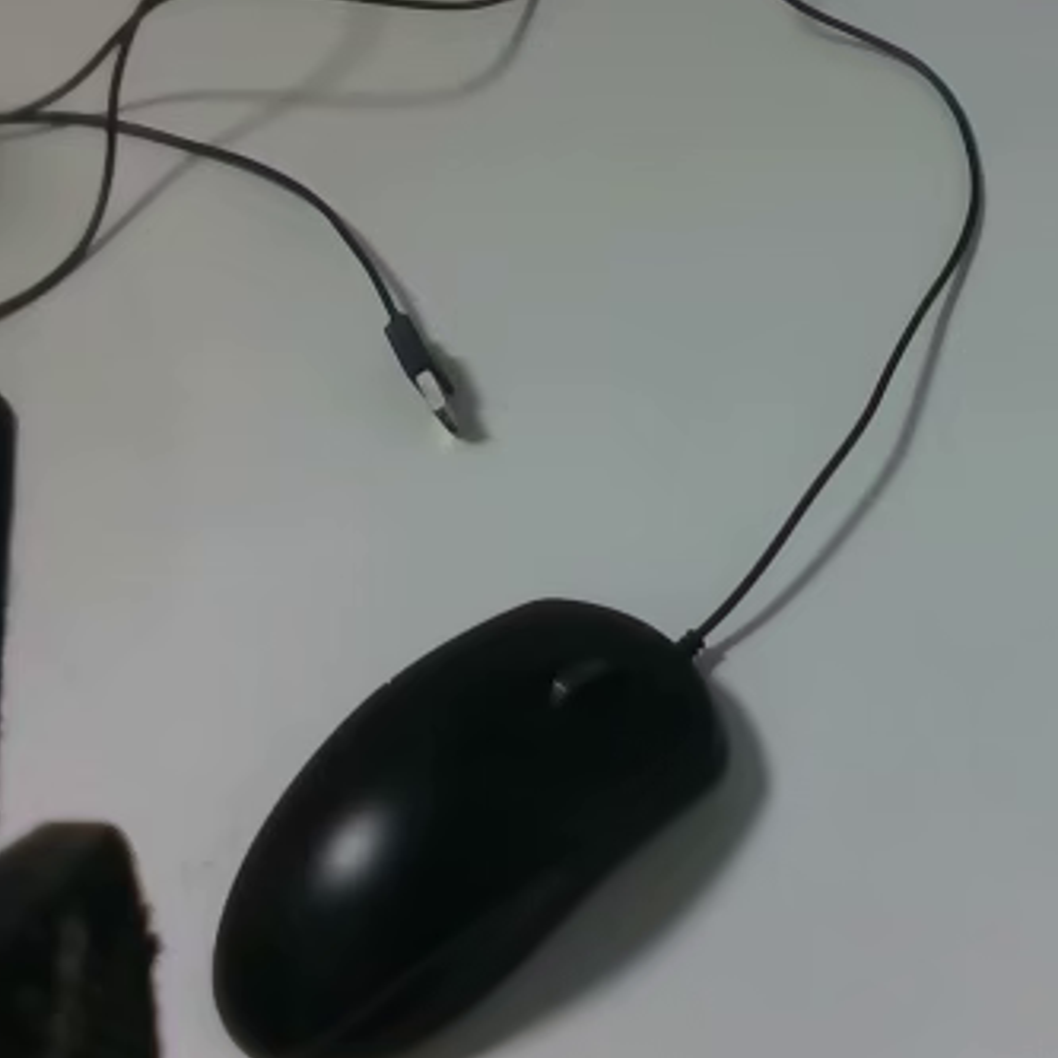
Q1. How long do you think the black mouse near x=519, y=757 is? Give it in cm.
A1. 11.0 cm.

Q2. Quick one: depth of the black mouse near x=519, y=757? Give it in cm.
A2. 37.7 cm.

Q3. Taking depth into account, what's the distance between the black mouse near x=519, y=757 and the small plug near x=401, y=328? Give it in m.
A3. 0.144 m.

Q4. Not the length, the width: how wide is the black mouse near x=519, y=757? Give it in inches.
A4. 2.3 in.

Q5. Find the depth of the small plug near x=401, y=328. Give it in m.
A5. 0.480 m.

